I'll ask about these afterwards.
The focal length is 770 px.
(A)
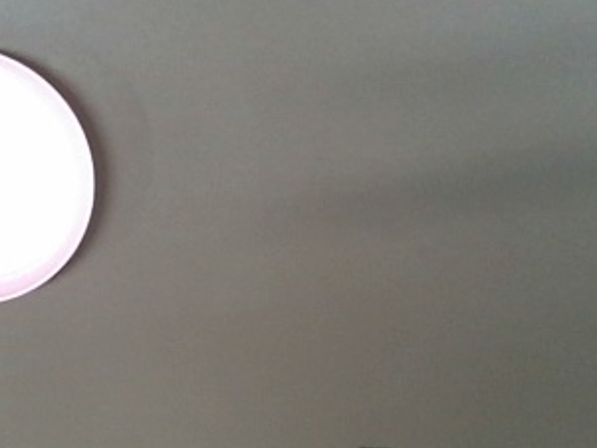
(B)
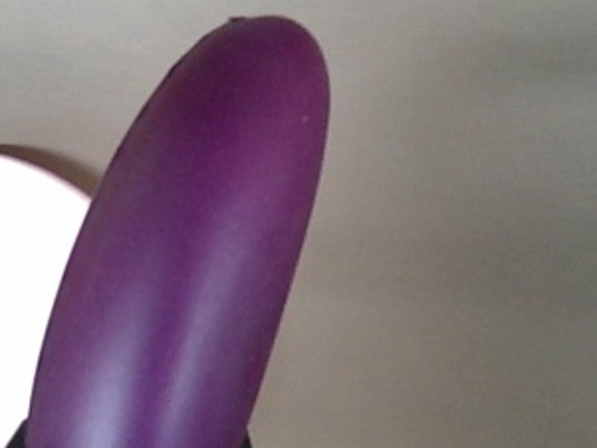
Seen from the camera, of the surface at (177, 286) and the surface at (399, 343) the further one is the surface at (399, 343).
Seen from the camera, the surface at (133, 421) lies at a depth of 11.2cm.
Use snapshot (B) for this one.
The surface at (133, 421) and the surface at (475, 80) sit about 23.9cm from each other.
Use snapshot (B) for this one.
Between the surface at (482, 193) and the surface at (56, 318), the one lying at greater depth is the surface at (482, 193).
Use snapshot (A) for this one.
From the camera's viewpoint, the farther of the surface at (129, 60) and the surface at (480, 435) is the surface at (480, 435).
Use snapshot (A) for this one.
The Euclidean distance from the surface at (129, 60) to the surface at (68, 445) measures 32.9cm.
